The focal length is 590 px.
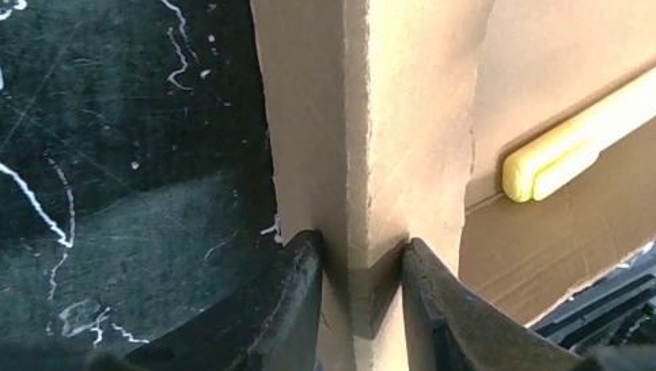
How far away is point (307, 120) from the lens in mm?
124

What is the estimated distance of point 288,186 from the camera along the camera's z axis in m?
0.154

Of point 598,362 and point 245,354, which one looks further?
point 245,354

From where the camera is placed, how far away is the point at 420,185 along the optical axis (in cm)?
13.1

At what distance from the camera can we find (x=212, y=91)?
0.511ft

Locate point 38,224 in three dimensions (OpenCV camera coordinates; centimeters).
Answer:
(-7.0, 1.0, 14.8)

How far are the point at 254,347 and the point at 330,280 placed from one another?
0.065 metres

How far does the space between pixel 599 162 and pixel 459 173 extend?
150 mm

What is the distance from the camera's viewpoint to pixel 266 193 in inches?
7.28

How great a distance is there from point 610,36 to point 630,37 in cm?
1.8

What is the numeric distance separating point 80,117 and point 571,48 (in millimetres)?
186

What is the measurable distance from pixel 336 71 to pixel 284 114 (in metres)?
0.036

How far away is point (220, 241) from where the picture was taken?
0.603ft

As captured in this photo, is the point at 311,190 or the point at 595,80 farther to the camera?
the point at 595,80

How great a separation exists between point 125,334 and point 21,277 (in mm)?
40

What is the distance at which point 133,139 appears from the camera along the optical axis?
0.493ft

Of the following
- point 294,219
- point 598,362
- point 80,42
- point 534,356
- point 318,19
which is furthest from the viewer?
point 294,219

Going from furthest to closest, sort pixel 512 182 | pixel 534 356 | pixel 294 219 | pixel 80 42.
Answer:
1. pixel 512 182
2. pixel 294 219
3. pixel 80 42
4. pixel 534 356

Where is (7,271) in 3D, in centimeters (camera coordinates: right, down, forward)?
(-7.9, 2.1, 15.0)

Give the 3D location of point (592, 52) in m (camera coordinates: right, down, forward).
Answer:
(0.114, -0.057, 0.243)

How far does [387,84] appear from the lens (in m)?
0.104

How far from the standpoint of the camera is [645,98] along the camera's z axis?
0.884ft

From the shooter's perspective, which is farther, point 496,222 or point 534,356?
point 496,222
